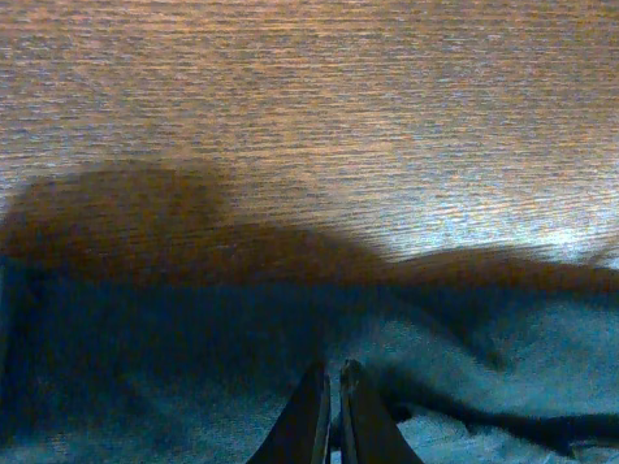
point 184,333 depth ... 11 cm.
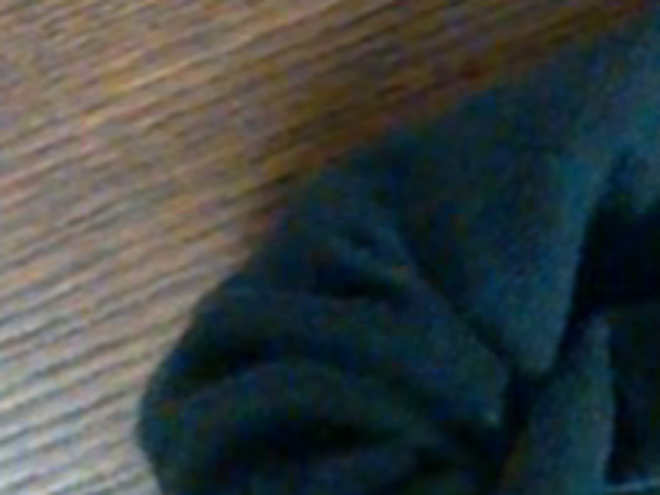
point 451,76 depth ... 10 cm.
